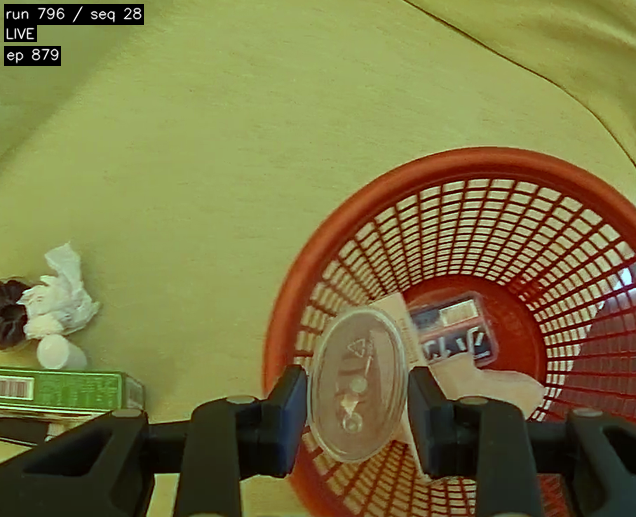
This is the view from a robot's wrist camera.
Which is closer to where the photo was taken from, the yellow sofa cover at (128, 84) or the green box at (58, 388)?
the green box
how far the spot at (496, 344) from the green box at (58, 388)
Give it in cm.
around 31.2 cm
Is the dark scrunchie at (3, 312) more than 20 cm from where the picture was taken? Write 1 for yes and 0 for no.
1
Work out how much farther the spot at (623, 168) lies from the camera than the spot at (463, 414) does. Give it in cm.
around 41.5 cm
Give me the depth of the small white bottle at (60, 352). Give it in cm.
around 33.9 cm
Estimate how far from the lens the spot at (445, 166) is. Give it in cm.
around 24.7 cm
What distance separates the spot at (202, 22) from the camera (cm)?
around 53.0 cm
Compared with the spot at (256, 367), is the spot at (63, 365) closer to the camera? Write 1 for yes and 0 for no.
1
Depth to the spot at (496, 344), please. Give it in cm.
around 36.6 cm
